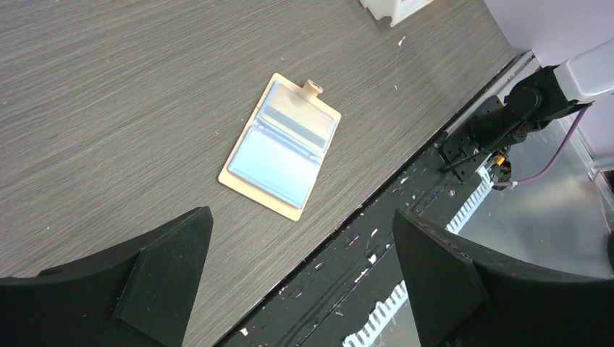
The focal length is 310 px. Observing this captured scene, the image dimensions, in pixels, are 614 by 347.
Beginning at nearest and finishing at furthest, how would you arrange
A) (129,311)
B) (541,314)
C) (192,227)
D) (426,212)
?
(541,314), (129,311), (192,227), (426,212)

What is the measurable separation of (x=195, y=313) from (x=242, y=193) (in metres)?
0.128

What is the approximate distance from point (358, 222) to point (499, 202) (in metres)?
0.291

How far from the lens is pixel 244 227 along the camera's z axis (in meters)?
0.341

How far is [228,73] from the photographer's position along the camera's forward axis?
0.368 m

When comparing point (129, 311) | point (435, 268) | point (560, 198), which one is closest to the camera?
point (129, 311)

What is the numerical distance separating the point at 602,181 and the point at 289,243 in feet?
2.508

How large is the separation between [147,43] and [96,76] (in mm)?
64

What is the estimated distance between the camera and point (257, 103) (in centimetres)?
37.3

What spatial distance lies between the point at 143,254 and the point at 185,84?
29.7cm

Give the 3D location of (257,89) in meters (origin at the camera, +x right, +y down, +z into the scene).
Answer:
(-0.060, -0.103, 0.380)

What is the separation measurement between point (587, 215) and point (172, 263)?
82.5 centimetres

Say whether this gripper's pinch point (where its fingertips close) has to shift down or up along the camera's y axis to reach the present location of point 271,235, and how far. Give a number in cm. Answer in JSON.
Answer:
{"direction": "down", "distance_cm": 5.0}

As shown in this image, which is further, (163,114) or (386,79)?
(386,79)

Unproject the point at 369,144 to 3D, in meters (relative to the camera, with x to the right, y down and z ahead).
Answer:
(0.087, -0.042, 0.437)

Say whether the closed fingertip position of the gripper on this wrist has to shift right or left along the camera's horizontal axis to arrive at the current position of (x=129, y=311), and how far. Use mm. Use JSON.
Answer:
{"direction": "left", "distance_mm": 42}

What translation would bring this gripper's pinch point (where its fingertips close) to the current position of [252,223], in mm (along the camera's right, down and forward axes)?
(-57, 36, 196)

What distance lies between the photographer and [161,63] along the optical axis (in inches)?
13.28

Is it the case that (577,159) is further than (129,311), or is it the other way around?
(577,159)

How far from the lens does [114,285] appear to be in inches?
2.88

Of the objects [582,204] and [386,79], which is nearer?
[386,79]

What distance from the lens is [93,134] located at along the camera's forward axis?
29.7 centimetres

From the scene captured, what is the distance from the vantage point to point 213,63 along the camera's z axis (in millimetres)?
363

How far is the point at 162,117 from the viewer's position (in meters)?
0.327

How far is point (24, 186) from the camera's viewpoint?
0.880ft

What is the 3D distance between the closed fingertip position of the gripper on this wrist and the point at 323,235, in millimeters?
238

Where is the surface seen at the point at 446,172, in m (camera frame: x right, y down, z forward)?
(0.217, -0.003, 0.485)
